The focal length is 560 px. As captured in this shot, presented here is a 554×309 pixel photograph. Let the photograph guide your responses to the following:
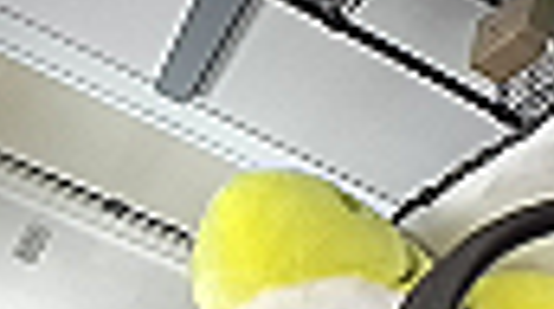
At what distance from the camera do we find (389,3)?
4.706 ft

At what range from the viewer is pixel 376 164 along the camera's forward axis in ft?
6.54

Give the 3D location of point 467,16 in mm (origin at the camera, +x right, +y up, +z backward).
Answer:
(477, 347, -1403)

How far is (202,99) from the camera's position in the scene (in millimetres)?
1933

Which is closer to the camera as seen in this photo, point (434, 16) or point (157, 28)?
point (434, 16)

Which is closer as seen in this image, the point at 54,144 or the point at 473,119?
the point at 473,119

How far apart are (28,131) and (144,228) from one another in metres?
0.78

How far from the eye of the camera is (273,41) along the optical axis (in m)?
1.66

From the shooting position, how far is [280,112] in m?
1.90

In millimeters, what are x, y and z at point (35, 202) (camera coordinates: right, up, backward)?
(-1244, -251, -2931)

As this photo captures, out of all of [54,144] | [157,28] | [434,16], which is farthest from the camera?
[54,144]

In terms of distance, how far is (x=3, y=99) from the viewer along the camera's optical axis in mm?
2950

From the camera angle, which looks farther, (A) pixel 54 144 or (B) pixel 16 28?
(A) pixel 54 144

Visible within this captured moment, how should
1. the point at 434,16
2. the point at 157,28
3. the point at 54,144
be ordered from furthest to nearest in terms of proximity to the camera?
the point at 54,144 → the point at 157,28 → the point at 434,16

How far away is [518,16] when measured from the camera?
1067 mm

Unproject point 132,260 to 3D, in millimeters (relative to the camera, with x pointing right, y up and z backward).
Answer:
(-778, -573, -3040)

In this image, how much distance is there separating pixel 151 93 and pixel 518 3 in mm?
1252

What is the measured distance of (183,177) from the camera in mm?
3100

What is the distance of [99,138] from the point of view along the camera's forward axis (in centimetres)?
299.8

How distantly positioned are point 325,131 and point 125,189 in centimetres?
152.1

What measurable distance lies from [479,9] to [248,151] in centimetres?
98.6

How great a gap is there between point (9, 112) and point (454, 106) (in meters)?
2.29

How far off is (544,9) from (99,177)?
2486 millimetres
